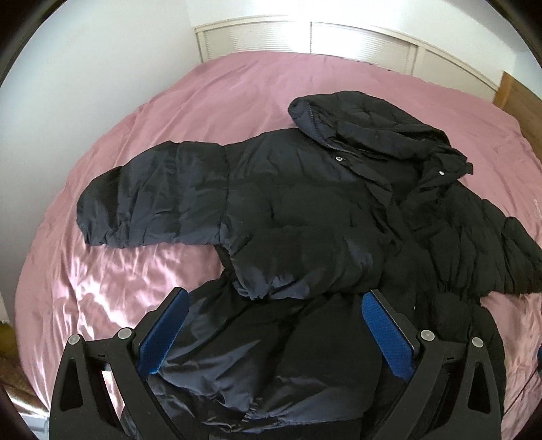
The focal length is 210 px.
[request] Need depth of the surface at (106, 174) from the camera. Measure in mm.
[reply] 279 mm
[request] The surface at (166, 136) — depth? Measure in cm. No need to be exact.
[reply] 44 cm
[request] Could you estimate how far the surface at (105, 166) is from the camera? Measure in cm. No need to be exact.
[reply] 39 cm
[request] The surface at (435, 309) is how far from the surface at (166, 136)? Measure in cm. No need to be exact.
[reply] 63 cm
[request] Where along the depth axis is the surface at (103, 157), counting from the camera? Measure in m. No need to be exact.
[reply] 0.40 m
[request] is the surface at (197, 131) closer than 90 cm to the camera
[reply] yes
